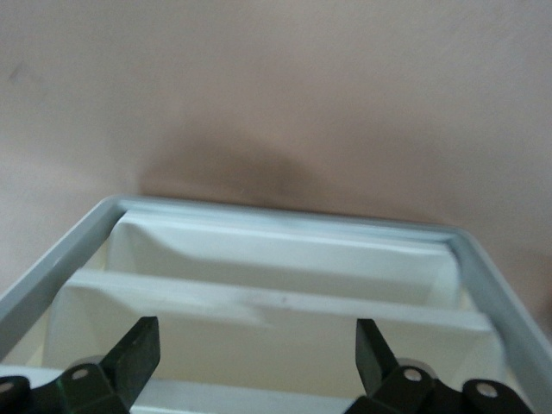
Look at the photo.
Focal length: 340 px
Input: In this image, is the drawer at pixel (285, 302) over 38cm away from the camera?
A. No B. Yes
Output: A
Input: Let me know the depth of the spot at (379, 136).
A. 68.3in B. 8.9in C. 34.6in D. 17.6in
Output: B
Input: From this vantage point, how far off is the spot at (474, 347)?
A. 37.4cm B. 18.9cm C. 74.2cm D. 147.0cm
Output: B
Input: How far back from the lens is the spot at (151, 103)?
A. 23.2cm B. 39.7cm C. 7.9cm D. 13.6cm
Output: A
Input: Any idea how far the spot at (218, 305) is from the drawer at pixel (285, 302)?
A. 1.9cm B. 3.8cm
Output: B
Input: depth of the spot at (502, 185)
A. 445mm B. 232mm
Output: B
